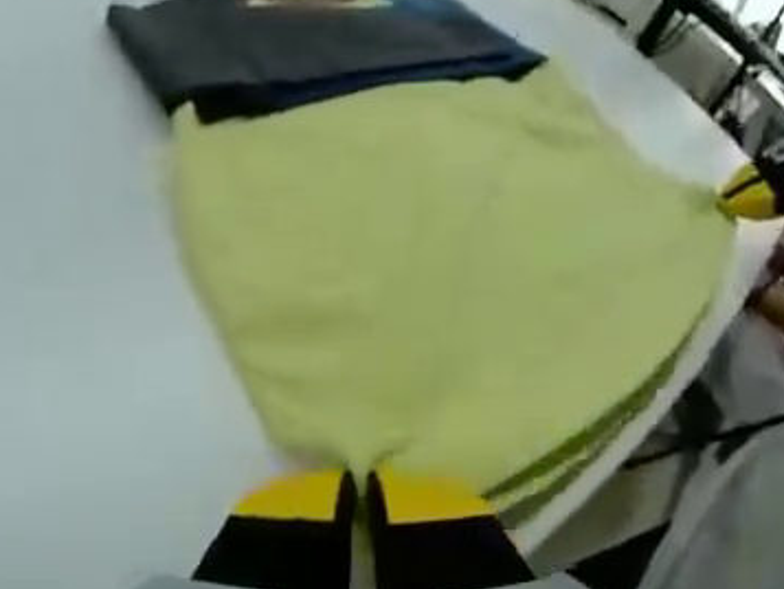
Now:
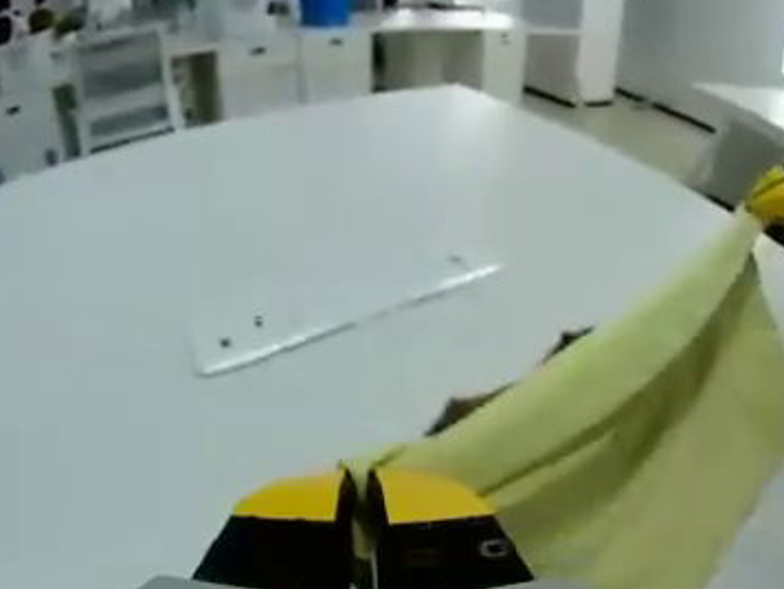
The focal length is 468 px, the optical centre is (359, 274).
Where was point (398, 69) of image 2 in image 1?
out of view
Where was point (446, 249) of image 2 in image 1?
out of view
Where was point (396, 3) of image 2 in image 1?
out of view
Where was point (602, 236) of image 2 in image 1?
out of view
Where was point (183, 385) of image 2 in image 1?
out of view
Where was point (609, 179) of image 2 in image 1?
out of view
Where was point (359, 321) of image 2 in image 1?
out of view
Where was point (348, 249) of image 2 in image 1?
out of view
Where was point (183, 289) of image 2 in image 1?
out of view
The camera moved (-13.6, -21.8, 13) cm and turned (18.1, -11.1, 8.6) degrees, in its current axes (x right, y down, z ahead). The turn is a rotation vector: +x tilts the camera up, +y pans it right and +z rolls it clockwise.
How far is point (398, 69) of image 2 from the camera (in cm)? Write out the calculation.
In image 1: out of view, so can't triangulate
Depth by eye ≈ 330.0 cm
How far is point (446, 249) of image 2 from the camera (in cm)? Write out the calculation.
In image 1: out of view, so can't triangulate
Depth by eye ≈ 46.4 cm
